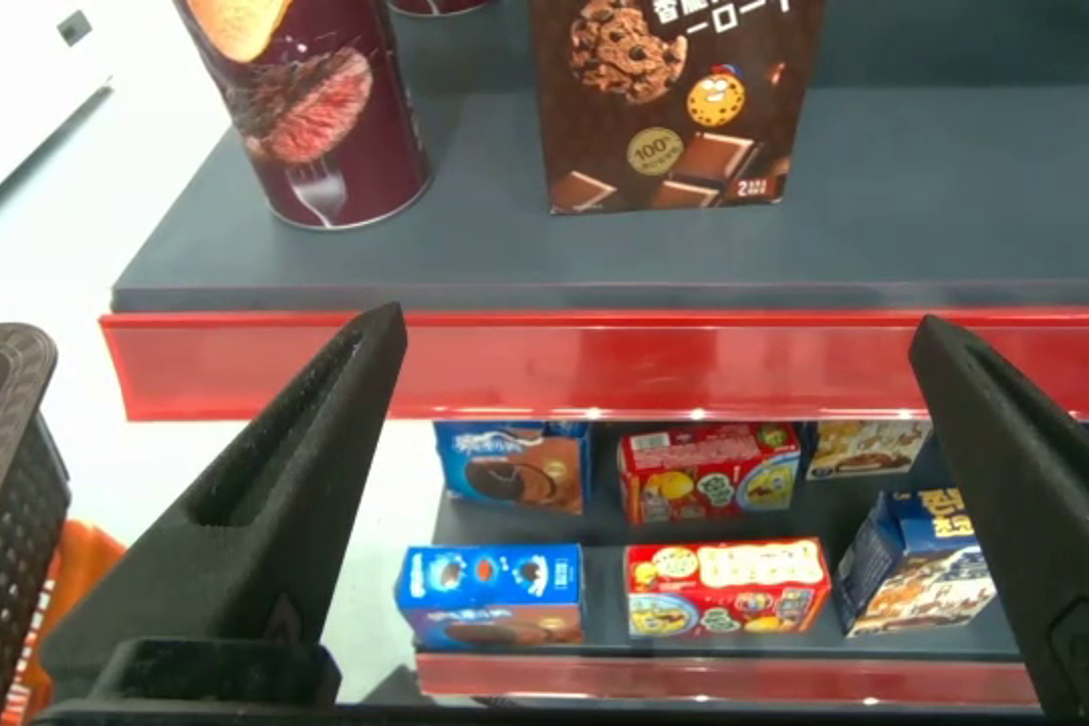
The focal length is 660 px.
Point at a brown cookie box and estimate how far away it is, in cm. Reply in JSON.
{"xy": [612, 91], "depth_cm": 20.7}
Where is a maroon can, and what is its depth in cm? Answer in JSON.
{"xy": [297, 53], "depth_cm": 19.4}
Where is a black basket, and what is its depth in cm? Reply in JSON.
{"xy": [11, 464], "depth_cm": 25.6}
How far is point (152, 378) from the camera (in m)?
0.239
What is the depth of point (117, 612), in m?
0.067
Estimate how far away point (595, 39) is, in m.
0.194
